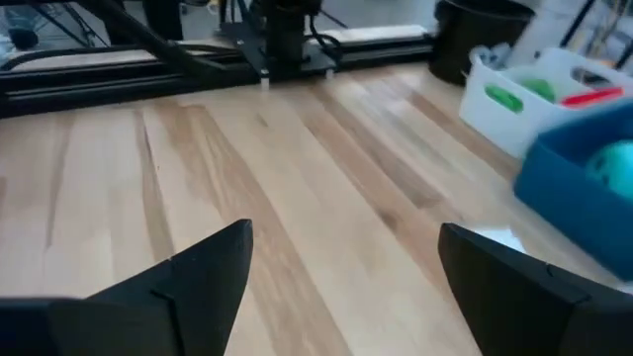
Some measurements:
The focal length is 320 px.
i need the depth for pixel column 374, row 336 That's 22.4 centimetres.
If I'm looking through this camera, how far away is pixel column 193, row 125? I'd estimate 38.3 centimetres.
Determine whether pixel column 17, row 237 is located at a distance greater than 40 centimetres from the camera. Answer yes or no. No.
